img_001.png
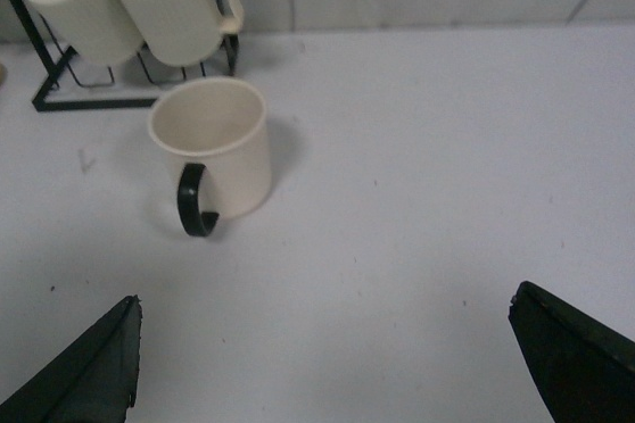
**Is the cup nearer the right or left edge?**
left

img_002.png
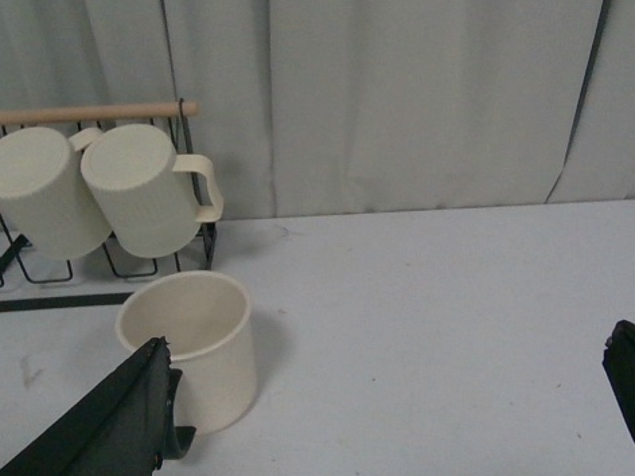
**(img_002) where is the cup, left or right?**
left

